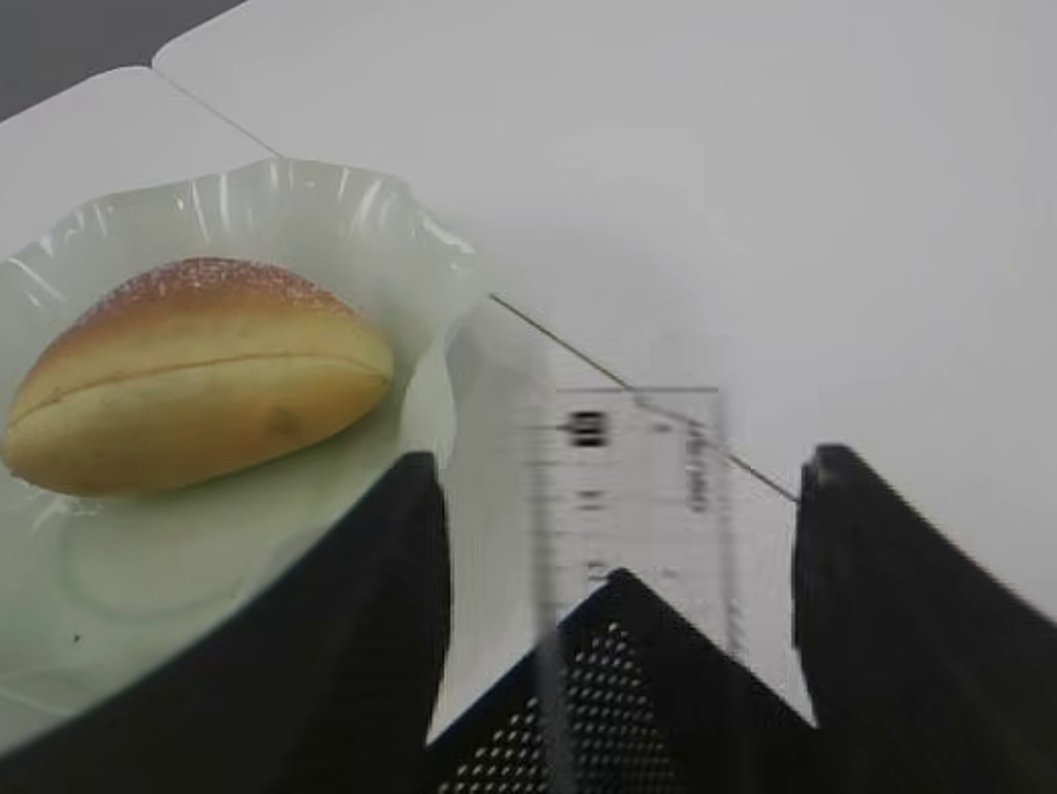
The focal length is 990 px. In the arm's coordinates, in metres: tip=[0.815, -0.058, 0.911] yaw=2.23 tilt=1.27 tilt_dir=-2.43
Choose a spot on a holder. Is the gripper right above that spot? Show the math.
Holder: at (642, 713)
Where the gripper would land: (658, 639)
Gap right in the image ≈ -0.006 m
Gap up in the image ≈ 0.001 m
Image right, in the arm's axes = (cos(yaw), sin(yaw)) = (cos(2.23), sin(2.23)) = (-0.612, 0.790)
Image up, in the arm's axes = (-sin(yaw), cos(yaw)) = (-0.790, -0.612)
Move = gap right × image right + gap up × image up = -0.006 × (-0.612, 0.790) + 0.001 × (-0.790, -0.612) = (0.003, -0.005) m
New position = tip + move = (0.815, -0.058) + (0.003, -0.005) = (0.818, -0.063) m
Length of the move = √(0.003² + (-0.005)²) = 0.006 m
Lined up (within 0.02 m)? 0.006 < 0.02, so yes
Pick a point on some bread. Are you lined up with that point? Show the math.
Bread: at (197, 370)
Where the gripper would land: (658, 639)
Gap right in the image ≈ -0.139 m
Gap up in the image ≈ 0.132 m
Image right, in the arm's axes = (cos(yaw), sin(yaw)) = (cos(2.23), sin(2.23)) = (-0.612, 0.790)
Image up, in the arm's axes = (-sin(yaw), cos(yaw)) = (-0.790, -0.612)
Move = gap right × image right + gap up × image up = -0.139 × (-0.612, 0.790) + 0.132 × (-0.790, -0.612) = (-0.019, -0.191) m
New position = tip + move = (0.815, -0.058) + (-0.019, -0.191) = (0.796, -0.249) m
Length of the move = √((-0.019)² + (-0.191)²) = 0.192 m
Lined up (within 0.02 m)? 0.192 ≥ 0.02, so no
